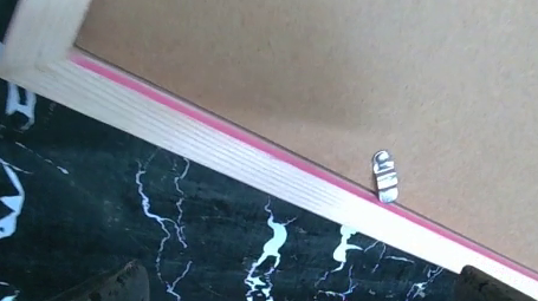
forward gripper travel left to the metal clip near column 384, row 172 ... 5.6 cm.
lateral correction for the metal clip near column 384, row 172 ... Right 3.2 cm.
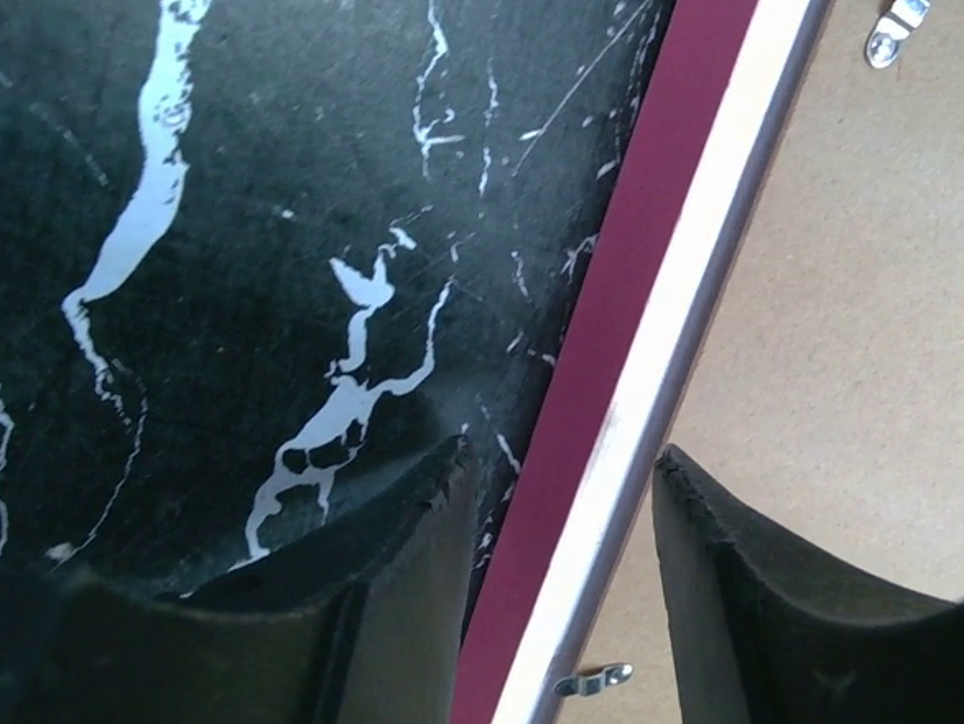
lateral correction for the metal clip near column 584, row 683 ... Right 0.5 cm.
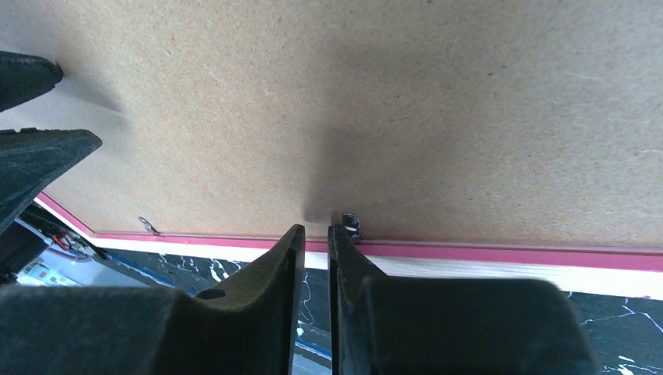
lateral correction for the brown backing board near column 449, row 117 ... Right 3.9 cm.
